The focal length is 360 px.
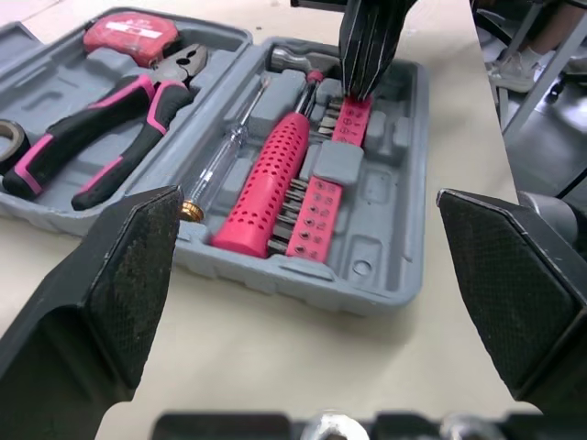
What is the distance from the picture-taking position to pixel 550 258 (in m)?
0.061

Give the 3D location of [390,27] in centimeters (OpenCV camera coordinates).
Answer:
(5.2, -10.4, 19.2)

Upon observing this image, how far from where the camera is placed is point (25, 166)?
0.159 meters

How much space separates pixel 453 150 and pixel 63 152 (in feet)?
0.748

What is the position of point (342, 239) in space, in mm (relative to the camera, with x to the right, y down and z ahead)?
(22, 10, 166)

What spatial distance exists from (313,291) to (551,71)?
3.838ft

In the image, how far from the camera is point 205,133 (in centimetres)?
18.4

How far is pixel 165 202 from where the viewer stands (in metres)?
0.085

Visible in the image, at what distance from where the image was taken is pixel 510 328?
0.069 meters

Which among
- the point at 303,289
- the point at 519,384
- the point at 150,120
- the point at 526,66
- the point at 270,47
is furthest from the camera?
the point at 526,66

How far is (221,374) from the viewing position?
0.125 m

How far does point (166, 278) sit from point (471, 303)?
7.2 cm

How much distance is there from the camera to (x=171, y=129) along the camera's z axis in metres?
0.184

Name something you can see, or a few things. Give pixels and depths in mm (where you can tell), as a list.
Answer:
- pink-handled driver (266, 180): 170 mm
- clear tester screwdriver (221, 160)

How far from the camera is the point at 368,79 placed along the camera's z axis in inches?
8.08

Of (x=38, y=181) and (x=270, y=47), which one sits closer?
(x=38, y=181)

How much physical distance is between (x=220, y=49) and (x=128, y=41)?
63mm

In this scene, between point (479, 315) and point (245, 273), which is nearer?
point (479, 315)
